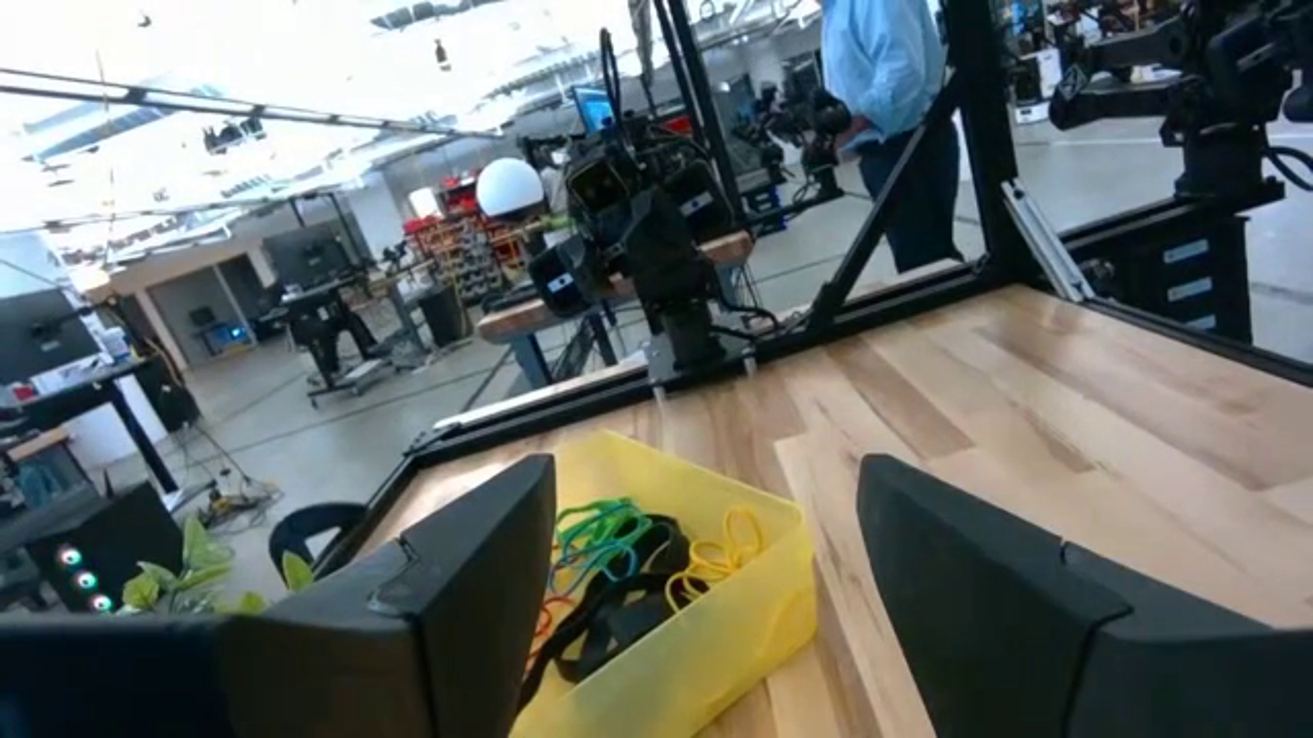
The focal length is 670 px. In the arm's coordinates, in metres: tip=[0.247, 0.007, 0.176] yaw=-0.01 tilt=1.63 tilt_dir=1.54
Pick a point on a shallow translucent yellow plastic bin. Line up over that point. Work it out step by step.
Shallow translucent yellow plastic bin: pixel (659, 693)
Where the gripper would land: below the picture
Gap right in the picture ~ -0.066 m
Gap up in the picture ~ 0.143 m
Picture right, in the arm's axes = (cos(yaw), sin(yaw)) = (cos(-0.01), sin(-0.01)) = (1.000, -0.010)
Picture up, in the arm's axes = (-sin(yaw), cos(yaw)) = (0.010, 1.000)
Move = gap right * picture right + gap up * picture up = -0.066 * (1.000, -0.010) + 0.143 * (0.010, 1.000) = (-0.065, 0.144) m
Goal = tip + move = (0.247, 0.007) + (-0.065, 0.144) = (0.182, 0.151) m
Length of the move = sqrt((-0.065)**2 + 0.144**2) = 0.158 m
Already lined up (within 0.02 m)? 0.158 >= 0.02, so no
